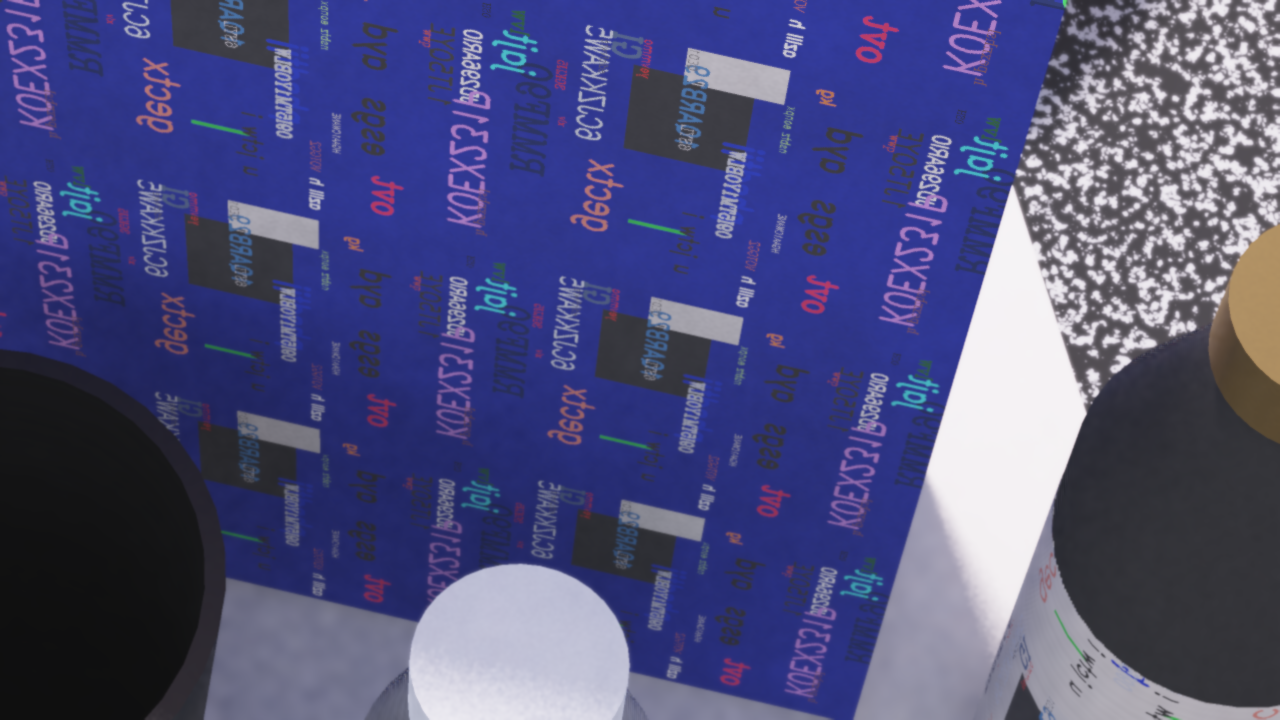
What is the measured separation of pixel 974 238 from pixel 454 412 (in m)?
0.109

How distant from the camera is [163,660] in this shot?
22.68 inches

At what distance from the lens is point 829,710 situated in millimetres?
642

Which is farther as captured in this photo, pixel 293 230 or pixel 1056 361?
pixel 1056 361

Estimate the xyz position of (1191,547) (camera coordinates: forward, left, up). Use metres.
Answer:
(0.518, -0.077, -0.026)

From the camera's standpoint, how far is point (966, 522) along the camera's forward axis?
0.667 metres

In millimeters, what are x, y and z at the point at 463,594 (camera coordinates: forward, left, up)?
(508, 24, -32)

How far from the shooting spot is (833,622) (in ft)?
2.011

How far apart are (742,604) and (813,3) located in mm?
170

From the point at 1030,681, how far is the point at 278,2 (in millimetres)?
167

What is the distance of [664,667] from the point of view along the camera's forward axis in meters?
0.642

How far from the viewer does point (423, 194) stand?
527 millimetres

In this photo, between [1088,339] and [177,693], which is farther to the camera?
[1088,339]

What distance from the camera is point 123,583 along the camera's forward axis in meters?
0.574

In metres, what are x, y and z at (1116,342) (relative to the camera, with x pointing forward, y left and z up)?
(0.690, -0.089, 0.003)

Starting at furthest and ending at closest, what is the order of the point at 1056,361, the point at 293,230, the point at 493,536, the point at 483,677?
the point at 1056,361 > the point at 493,536 > the point at 293,230 > the point at 483,677

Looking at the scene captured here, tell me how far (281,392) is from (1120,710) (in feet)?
0.465

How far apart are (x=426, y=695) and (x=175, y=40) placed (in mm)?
96

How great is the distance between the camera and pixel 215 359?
1.911 ft

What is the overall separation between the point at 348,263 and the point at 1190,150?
0.734 feet

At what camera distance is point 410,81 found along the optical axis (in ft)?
1.651

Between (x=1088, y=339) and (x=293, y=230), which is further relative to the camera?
(x=1088, y=339)

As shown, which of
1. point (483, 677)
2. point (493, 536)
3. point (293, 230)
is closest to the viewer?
point (483, 677)
